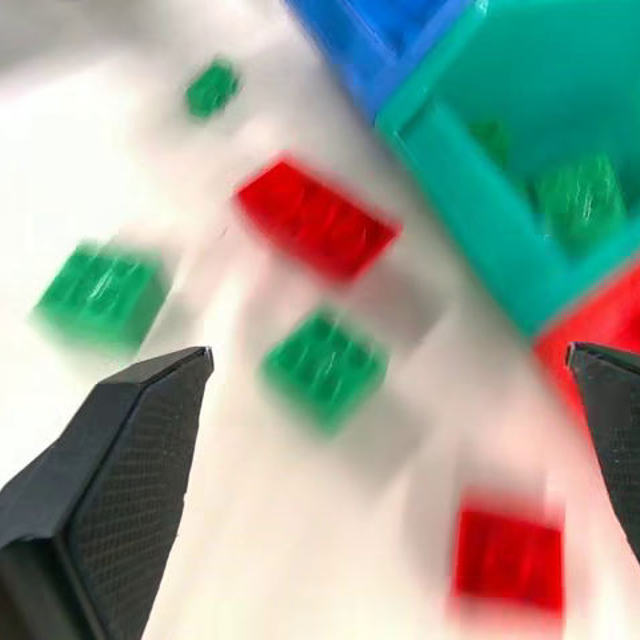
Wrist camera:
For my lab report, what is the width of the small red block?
3.3 cm.
